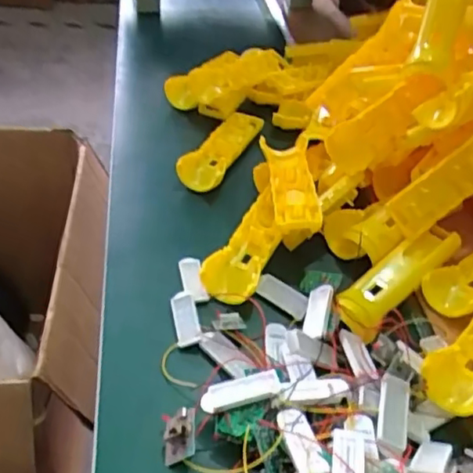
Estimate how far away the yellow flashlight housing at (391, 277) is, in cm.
55.1
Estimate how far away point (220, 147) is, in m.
0.70
